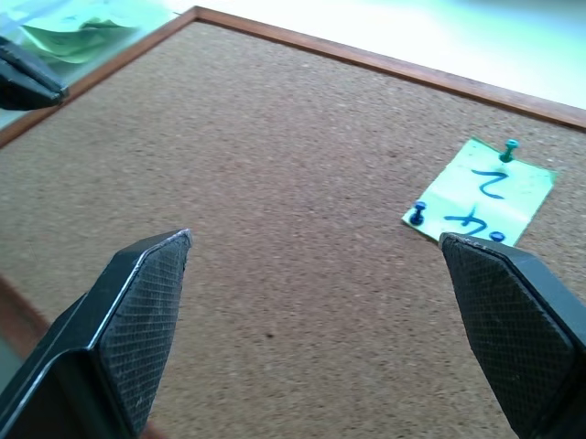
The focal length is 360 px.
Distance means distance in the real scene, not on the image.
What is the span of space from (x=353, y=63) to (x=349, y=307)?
200mm

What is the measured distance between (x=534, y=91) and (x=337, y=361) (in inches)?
9.64

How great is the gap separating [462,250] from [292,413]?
0.316ft

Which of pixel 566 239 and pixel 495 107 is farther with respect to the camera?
pixel 495 107

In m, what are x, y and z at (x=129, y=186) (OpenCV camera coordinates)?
(-0.100, -0.021, 0.225)

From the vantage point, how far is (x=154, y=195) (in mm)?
219

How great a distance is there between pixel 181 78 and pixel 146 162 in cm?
9.4

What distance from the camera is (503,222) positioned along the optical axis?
18.4 centimetres

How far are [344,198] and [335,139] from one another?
0.049m

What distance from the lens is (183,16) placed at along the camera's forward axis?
1.146ft

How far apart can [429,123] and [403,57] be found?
99 mm

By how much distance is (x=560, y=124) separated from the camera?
0.729ft

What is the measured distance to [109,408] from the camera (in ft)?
0.199

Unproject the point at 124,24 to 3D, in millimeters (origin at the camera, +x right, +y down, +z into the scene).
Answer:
(-153, -182, 331)

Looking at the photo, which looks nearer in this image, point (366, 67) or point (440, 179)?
point (440, 179)

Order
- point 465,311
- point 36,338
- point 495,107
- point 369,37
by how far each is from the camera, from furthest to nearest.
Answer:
1. point 369,37
2. point 495,107
3. point 36,338
4. point 465,311

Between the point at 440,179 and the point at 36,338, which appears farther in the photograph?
the point at 440,179

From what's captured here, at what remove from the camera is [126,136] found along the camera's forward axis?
0.832 ft

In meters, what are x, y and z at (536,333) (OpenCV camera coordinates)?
(0.045, 0.021, 0.064)

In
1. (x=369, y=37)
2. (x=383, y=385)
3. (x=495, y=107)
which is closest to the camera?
(x=383, y=385)

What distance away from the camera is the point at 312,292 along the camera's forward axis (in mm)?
172

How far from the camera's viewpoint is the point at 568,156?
207mm

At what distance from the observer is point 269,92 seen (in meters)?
0.268
